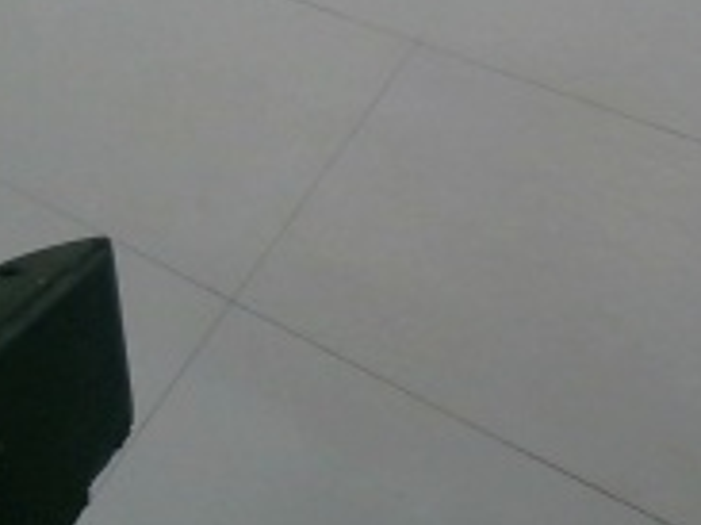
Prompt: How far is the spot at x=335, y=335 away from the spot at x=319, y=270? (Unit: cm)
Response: ~1.8 cm

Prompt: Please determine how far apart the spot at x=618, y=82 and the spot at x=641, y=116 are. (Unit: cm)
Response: ~1.3 cm

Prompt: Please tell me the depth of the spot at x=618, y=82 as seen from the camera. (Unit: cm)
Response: ~21.9 cm

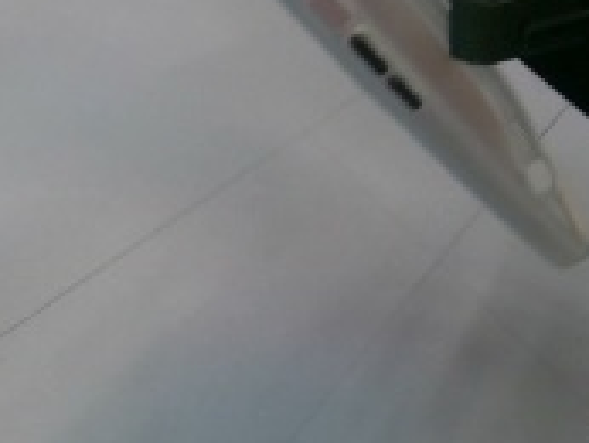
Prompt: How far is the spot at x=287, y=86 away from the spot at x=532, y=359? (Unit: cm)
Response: ~18.3 cm

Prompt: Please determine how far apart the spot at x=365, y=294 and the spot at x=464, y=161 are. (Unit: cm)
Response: ~17.1 cm

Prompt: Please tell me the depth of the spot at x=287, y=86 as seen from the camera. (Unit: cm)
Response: ~39.3 cm

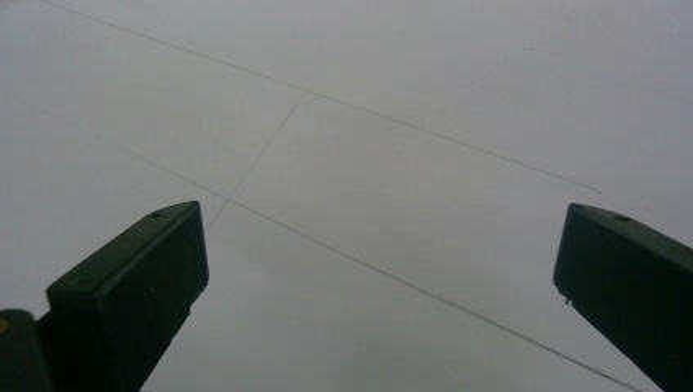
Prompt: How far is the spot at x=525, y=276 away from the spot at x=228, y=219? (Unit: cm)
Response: ~16.2 cm

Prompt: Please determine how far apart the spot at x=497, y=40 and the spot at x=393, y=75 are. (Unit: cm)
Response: ~8.1 cm

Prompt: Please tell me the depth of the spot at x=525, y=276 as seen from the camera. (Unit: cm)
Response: ~17.7 cm

